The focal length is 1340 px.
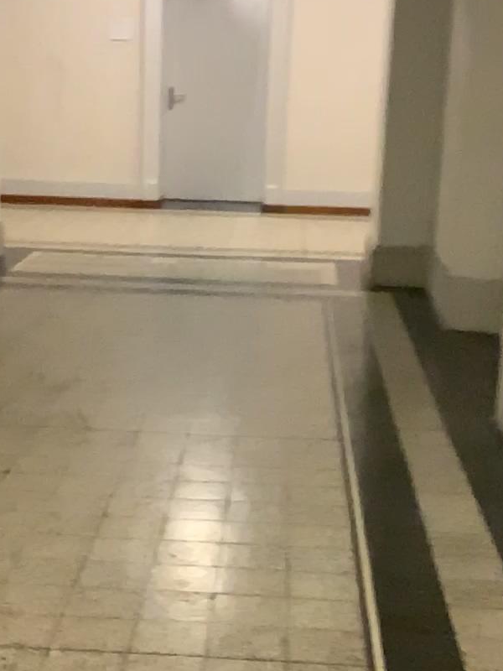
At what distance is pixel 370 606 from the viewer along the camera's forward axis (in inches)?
143

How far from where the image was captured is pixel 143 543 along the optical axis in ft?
13.2

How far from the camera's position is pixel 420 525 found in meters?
4.28

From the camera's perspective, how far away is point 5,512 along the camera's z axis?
424 centimetres

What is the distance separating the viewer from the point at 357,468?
4.82 m
